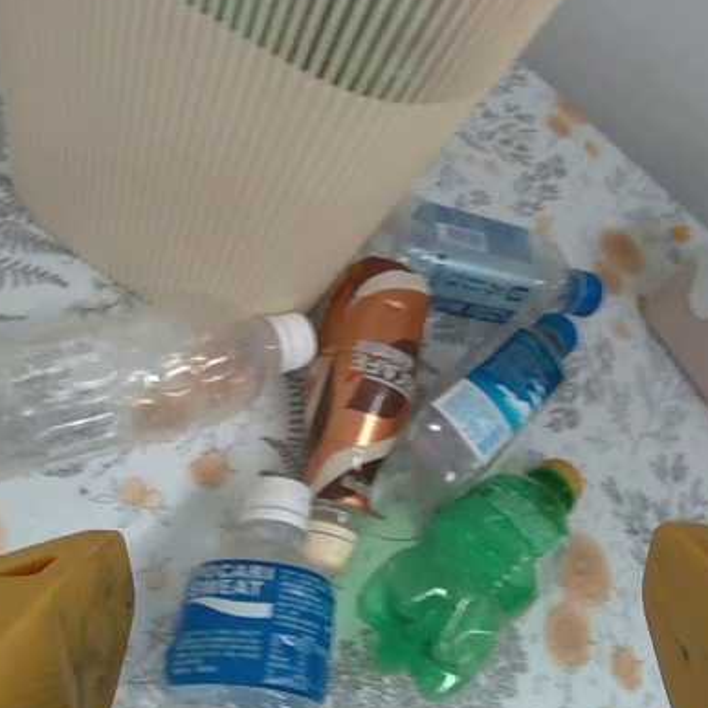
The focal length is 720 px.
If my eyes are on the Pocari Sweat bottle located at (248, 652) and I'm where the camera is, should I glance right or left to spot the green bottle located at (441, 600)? right
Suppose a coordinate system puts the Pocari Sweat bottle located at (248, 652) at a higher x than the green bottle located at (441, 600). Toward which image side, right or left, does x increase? left
